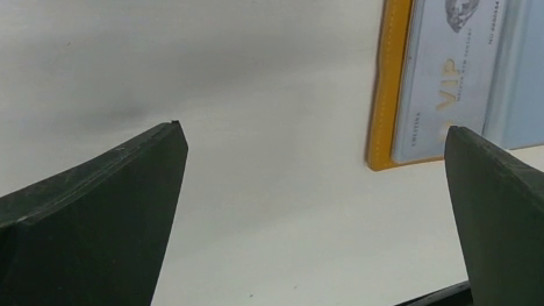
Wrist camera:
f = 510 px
If the gripper pushed the pale VIP credit card at column 460, row 5 sideways away from itself, which way would the pale VIP credit card at column 460, row 5 slide, left or right, from the camera's view?
right
To grab the pale VIP credit card at column 460, row 5, should the gripper head left or right in the camera's view?
right
If we cropped this photo down to only its right half, would the card holder at column 491, row 57 still be in it?
yes
Which way must the camera pan, left or right, for the card holder at column 491, row 57 to leave the frame without ever passing the middle?
left
